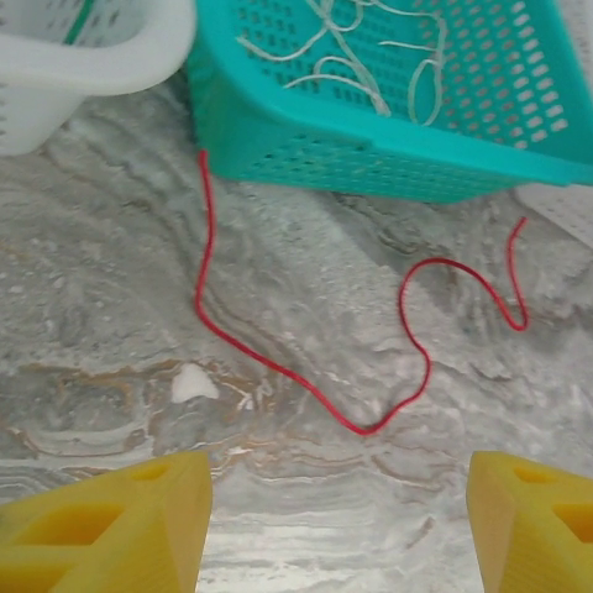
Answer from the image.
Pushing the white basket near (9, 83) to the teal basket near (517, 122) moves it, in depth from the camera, farther
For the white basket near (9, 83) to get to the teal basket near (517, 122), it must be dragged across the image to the right.
